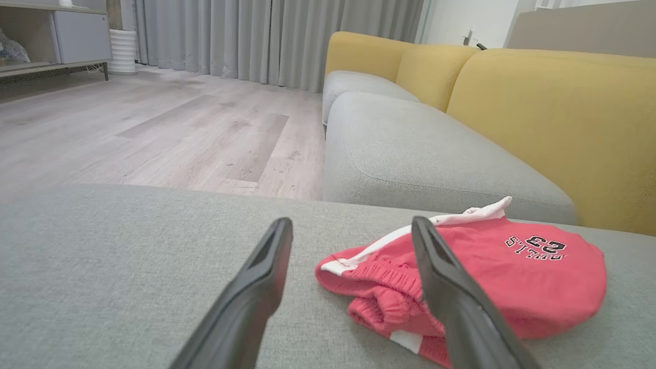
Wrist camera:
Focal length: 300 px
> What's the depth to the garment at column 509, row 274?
22.8 centimeters
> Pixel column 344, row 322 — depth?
20.6 centimeters
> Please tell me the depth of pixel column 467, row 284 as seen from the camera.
7.2 centimeters
